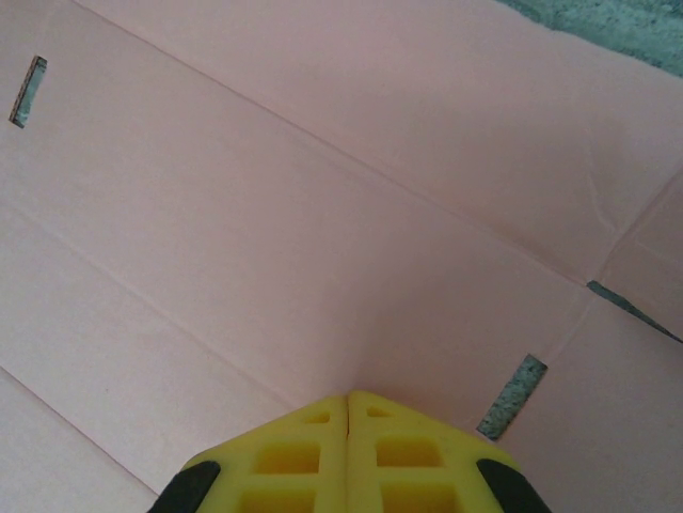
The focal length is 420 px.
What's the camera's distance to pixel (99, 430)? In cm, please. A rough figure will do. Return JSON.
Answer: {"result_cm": 11}
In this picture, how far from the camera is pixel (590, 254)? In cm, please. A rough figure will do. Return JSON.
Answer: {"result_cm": 8}
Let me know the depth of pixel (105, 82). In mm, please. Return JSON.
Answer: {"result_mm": 109}
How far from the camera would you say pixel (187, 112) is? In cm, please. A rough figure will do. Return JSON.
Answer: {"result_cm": 10}
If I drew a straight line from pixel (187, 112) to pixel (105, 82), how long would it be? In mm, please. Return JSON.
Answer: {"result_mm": 26}
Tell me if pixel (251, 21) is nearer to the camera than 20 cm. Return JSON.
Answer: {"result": true}
